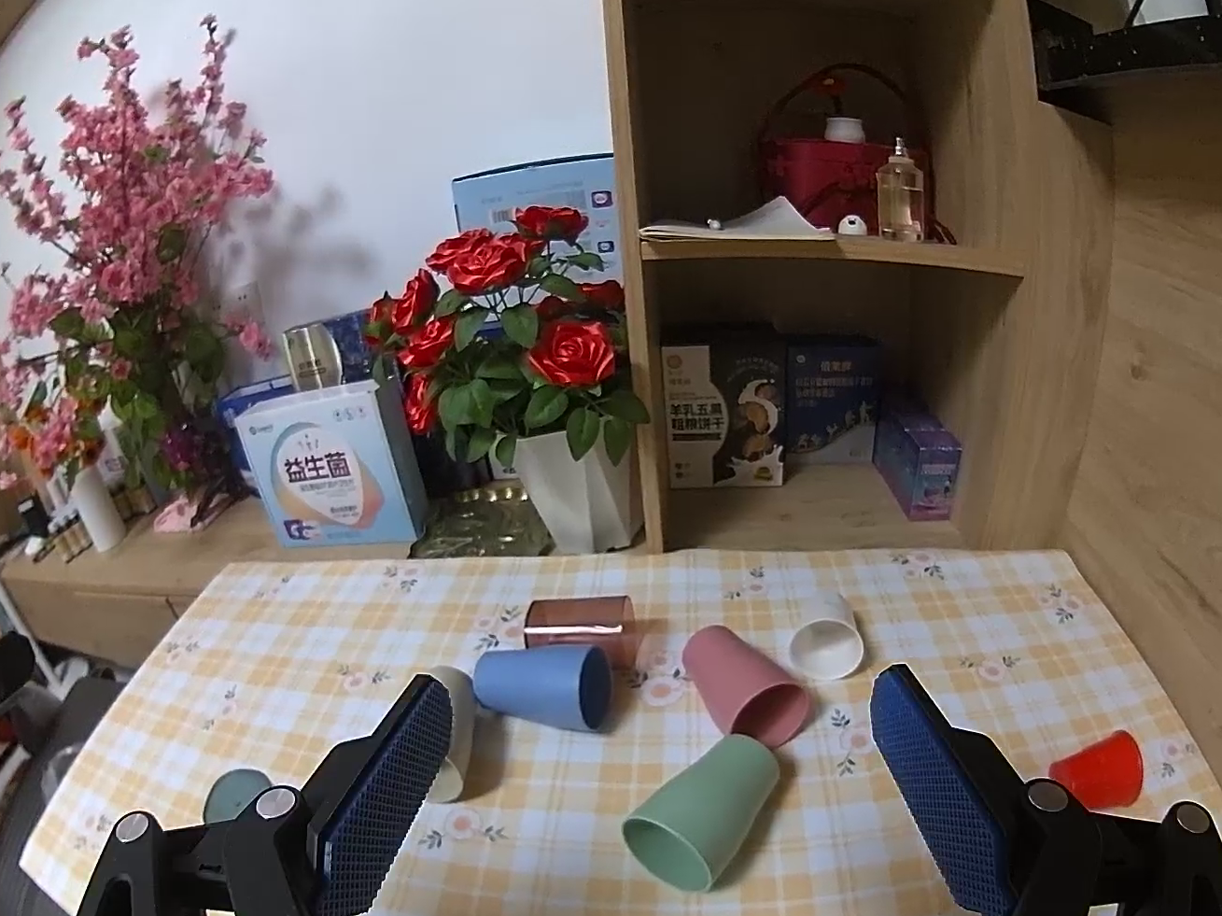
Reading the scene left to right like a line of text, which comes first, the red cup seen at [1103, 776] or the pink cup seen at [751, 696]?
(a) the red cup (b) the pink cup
b
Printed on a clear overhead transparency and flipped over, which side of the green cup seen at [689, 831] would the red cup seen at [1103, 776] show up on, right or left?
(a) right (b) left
b
